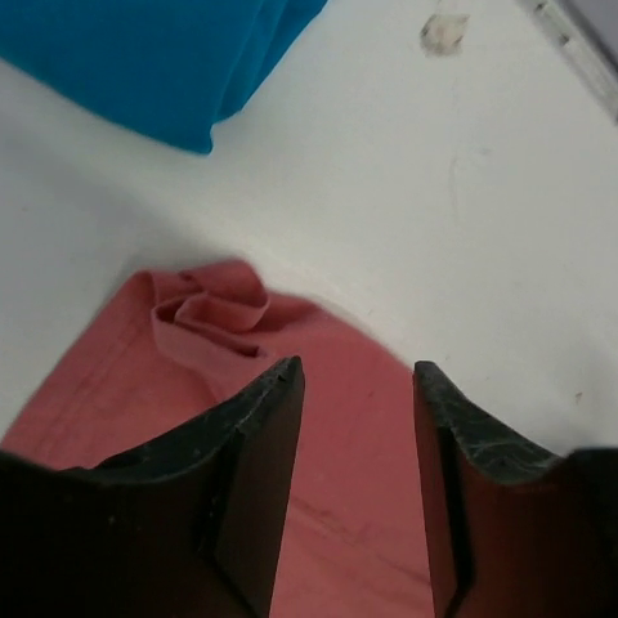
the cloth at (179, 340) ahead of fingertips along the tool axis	4.4 centimetres
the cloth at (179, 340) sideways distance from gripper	7.7 centimetres left
